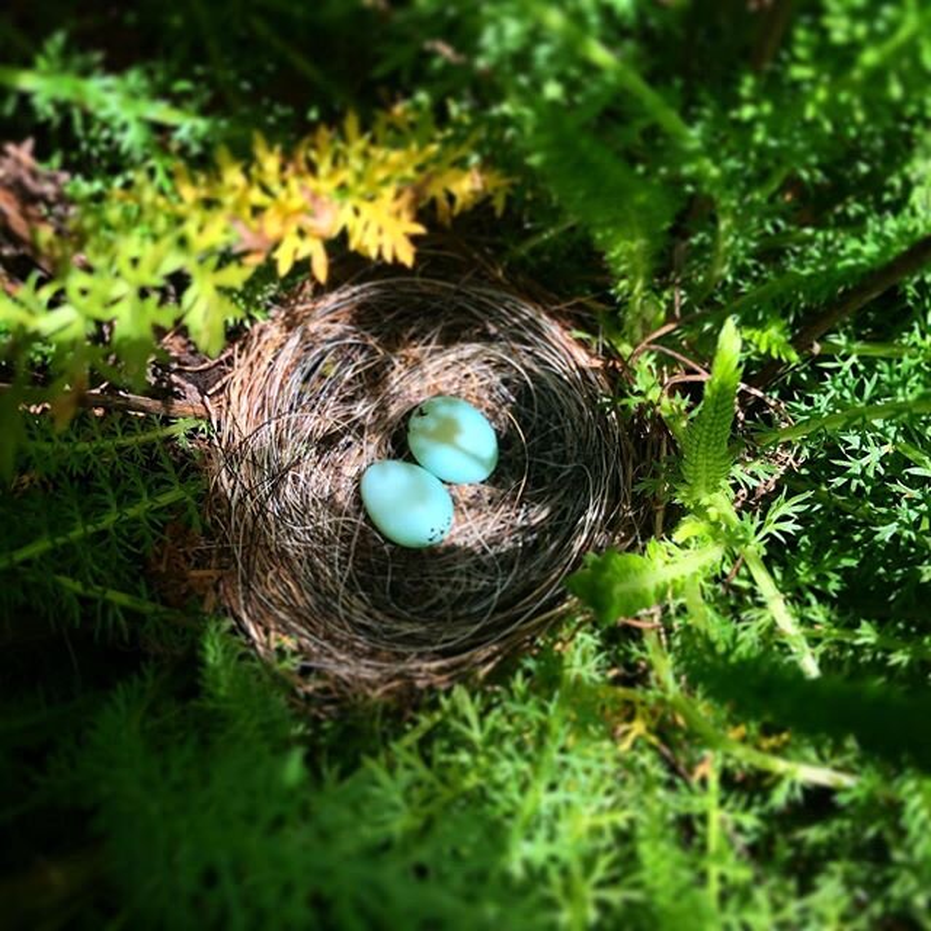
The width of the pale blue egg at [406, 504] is 1.5 cm.
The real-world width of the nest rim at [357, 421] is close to 8.8 cm.
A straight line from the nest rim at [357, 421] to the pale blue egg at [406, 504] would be 2.7 cm long.
